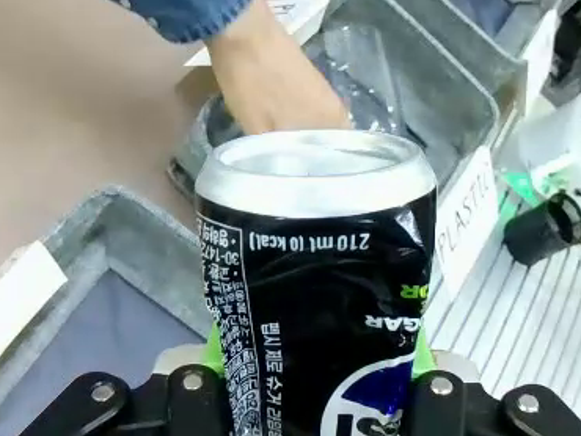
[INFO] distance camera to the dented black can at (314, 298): 0.102 meters
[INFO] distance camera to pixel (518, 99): 0.636 meters
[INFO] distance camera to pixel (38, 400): 0.401 meters
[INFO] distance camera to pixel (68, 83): 0.482 meters
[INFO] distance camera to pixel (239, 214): 0.099 meters
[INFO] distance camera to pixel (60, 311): 0.430 meters
